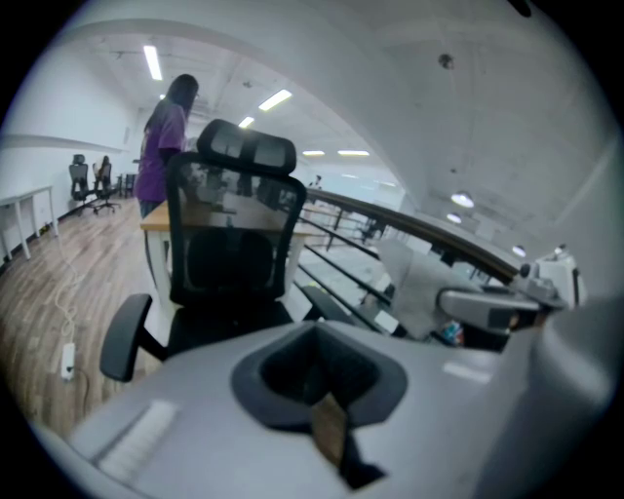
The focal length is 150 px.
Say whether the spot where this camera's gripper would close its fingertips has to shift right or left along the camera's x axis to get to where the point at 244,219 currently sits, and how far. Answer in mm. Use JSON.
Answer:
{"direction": "left", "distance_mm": 252}

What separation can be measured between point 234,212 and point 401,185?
472.3 cm

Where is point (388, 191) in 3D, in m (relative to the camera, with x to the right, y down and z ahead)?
(2.609, -2.020, 4.496)

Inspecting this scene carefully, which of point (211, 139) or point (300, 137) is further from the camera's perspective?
point (300, 137)

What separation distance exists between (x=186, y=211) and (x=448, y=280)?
623 mm

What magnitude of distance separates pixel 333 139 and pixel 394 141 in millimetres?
2717

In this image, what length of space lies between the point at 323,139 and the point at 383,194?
110.47 inches

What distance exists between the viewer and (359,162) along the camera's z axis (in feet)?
15.718

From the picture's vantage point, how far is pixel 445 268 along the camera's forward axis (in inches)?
4.89

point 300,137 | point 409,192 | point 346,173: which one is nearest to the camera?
point 409,192

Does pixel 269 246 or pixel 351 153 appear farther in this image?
pixel 351 153

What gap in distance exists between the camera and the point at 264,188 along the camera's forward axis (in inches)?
19.91

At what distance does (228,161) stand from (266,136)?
17.5cm

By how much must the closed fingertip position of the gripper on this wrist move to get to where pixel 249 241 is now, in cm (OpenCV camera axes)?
(-24.2, -8.7, 40.4)

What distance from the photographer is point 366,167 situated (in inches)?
184.46

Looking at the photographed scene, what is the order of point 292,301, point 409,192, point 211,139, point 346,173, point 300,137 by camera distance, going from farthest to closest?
point 346,173, point 300,137, point 409,192, point 292,301, point 211,139

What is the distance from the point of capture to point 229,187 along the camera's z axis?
440 millimetres

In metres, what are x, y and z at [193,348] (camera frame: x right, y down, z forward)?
(-0.374, 0.310, 0.331)

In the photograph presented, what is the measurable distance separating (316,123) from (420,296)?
4.969 m

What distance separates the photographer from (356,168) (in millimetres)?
4961

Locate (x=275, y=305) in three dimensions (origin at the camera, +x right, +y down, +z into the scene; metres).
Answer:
(-0.172, 0.258, 0.645)

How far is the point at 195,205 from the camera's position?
390mm

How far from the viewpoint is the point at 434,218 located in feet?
16.064

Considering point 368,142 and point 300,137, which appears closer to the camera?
point 368,142

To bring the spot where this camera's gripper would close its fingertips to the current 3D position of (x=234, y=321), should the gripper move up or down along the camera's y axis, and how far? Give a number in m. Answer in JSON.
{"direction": "down", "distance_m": 0.223}

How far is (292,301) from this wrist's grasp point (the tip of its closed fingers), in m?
1.083

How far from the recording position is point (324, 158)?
5.569 metres
